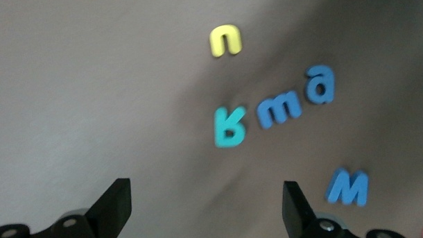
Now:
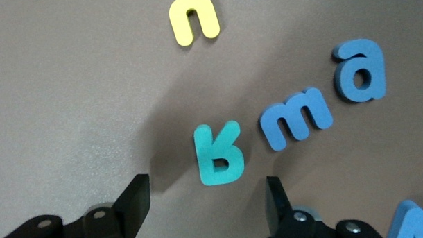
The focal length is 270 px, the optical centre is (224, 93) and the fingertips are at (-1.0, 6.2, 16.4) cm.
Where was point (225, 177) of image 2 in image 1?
[231, 143]
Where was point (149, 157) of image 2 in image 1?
[183, 123]
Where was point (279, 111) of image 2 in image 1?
[270, 103]
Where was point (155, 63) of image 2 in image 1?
[196, 64]
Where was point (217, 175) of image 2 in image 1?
[226, 141]
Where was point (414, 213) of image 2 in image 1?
[342, 176]
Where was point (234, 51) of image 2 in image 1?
[247, 63]
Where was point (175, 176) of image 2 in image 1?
[198, 138]
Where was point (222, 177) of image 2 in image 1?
[229, 143]
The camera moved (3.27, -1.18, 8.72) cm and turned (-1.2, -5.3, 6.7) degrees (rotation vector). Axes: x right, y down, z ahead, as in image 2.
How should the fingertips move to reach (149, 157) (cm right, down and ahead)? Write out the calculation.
In image 1: (183, 123)
Lens distortion: small
Without the rotation = (183, 123) rotated by (1.2, 5.3, -6.7) degrees = (212, 120)
Disparity in x = 212 - 149 = 63 px
Pixels from centre = 212 - 224 = -12 px
Depth = (focal length · move right - pixels from centre · move ahead) / disparity = (270 · 3.27 - (-12) · 8.72) / 63 = (882.9 - (-104.64)) / 63 = 987.54 / 63 = 15.7 cm
Right of the camera = (x - centre x) · depth / focal length = (149 - 224) · 15.7 / 270 = -4.4 cm
Down from the camera = (y - centre y) · depth / focal length = (157 - 93) · 15.7 / 270 = 3.7 cm
From the fingertips = (right, down, depth) - fingertips = (-4.4, 3.7, 15.7) - (-1.0, 6.2, 16.4) = (-3.4, -2.5, -0.7) cm
Between the fingers? no
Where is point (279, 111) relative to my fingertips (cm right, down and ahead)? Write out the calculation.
In image 1: (270, 103)
Lens distortion: small
Without the rotation = (270, 103) rotated by (1.2, 5.3, -6.7) degrees = (297, 90)
Disparity in y = 90 - 111 = -21 px
Pixels from centre = 90 - 93 = -3 px
Depth = (focal length · move down - pixels from centre · move ahead) / disparity = (270 · (-1.18) - (-3) · 8.72) / (-21) = (-318.6 - (-26.16)) / (-21) = -292.44 / (-21) = 13.9 cm
Right of the camera = (x - centre x) · depth / focal length = (279 - 224) · 13.9 / 270 = 2.8 cm
Down from the camera = (y - centre y) · depth / focal length = (111 - 93) · 13.9 / 270 = 0.9 cm
From the fingertips = (right, down, depth) - fingertips = (2.8, 0.9, 13.9) - (-1.0, 6.2, 16.4) = (3.8, -5.3, -2.5) cm
Between the fingers? no
